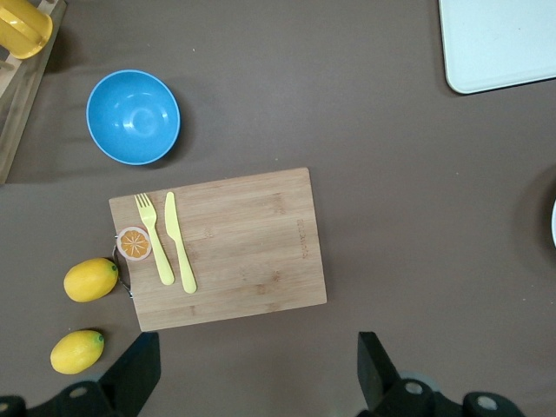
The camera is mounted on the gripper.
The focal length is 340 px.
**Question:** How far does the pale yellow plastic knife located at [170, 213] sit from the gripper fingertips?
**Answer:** Roughly 424 mm.

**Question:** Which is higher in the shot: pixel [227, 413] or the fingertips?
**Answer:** The fingertips.

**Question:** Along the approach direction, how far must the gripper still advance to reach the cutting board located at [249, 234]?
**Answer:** Roughly 397 mm.

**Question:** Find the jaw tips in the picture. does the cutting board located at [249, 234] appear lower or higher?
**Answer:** Higher.

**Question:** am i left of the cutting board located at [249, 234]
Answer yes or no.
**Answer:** No.

